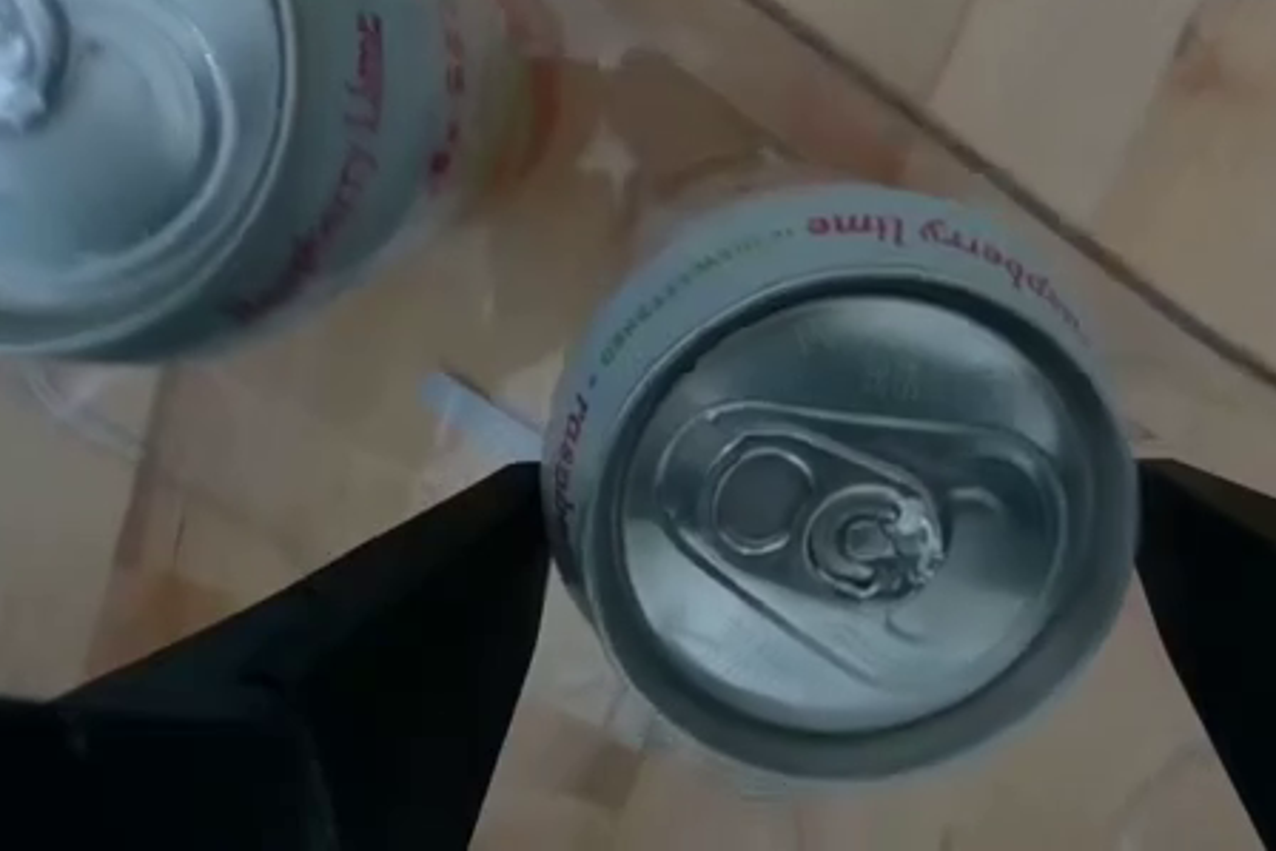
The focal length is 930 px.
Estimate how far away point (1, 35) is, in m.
0.074
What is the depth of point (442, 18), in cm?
12.4
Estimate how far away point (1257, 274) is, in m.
0.226
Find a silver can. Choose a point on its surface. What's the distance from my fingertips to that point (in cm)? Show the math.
Where the fingertips would meet: at (832, 508), depth ≈ 11.0 cm
Silver can: at (844, 505), depth ≈ 9.4 cm
Forward = object depth - fingertip depth = 9.4 - 11.0 = -1.6 cm
Right of the fingertips ≈ 0.0 cm
Down from the fingertips ≈ -0.3 cm
Straight-line distance = √(forward² + right² + down²) = √((-1.6)² + 0.0² + (-0.3)²) = 1.6 cm
